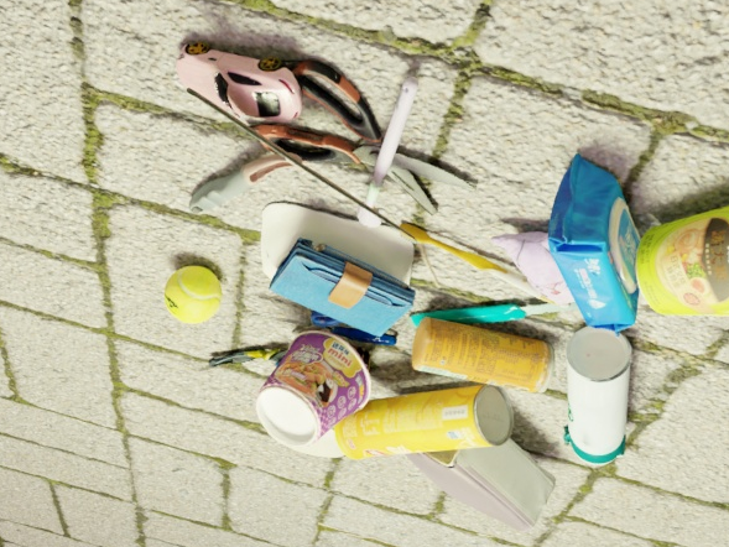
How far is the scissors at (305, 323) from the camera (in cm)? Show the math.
Edges: (243, 326), (394, 333)
Real size across the view ≈ 17.1 cm
Apparent size = √((394 − 243)² + (333 − 326)²) = 151 px
Focal length ≈ 1140 px
Distance = focal length × real size / apparent size = 1140 × 17.1 / 151 = 129.1 cm
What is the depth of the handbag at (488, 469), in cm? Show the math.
Edges: (482, 386), (525, 528)
Real size across the view ≈ 18.6 cm
Apparent size = √((525 − 482)² + (528 − 386)²) = 148 px
Distance = focal length × real size / apparent size = 1140 × 18.6 / 148 = 143.3 cm
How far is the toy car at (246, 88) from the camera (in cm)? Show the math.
Edges: (175, 68), (302, 102)
Real size across the view ≈ 11.1 cm
Apparent size = √((302 − 175)² + (102 − 68)²) = 131 px
Distance = focal length × real size / apparent size = 1140 × 11.1 / 131 = 96.6 cm
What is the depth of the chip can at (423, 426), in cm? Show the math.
Edges: (333, 434), (512, 411)
Real size across the view ≈ 20.6 cm
Apparent size = √((512 − 333)² + (434 − 411)²) = 180 px
Distance = focal length × real size / apparent size = 1140 × 20.6 / 180 = 130.5 cm
